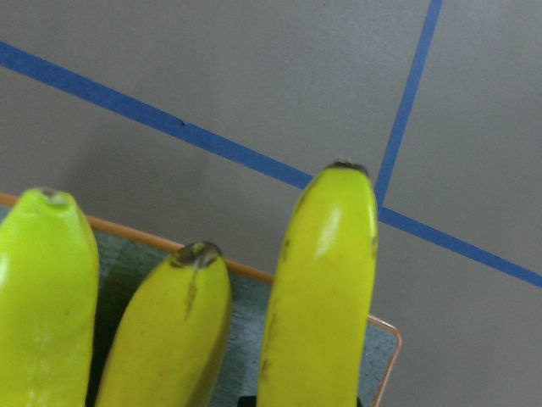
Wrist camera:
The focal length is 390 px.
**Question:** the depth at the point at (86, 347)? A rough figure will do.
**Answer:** That's 4 in.

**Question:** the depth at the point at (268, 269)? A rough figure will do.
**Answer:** That's 9 in.

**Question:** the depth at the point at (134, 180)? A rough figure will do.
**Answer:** That's 8 in.

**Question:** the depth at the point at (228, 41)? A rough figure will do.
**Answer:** That's 8 in.

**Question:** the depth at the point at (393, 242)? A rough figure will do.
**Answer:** That's 11 in.

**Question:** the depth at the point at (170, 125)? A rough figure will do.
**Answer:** That's 8 in.

